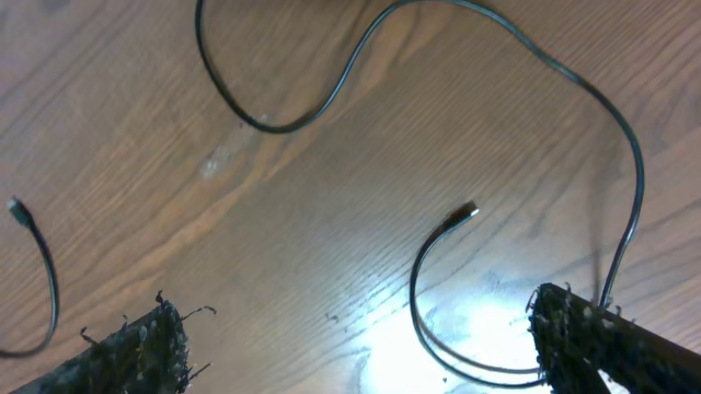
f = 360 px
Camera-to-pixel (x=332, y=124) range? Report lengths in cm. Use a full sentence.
Pixel (x=332, y=124) sits 30.3 centimetres from the camera.

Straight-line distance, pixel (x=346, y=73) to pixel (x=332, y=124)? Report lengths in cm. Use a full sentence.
A straight line from pixel (x=346, y=73) to pixel (x=332, y=124) would be 4.3 centimetres long.

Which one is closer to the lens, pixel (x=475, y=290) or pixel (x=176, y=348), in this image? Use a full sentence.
When pixel (x=475, y=290) and pixel (x=176, y=348) are compared by distance to the camera, the closer is pixel (x=176, y=348).

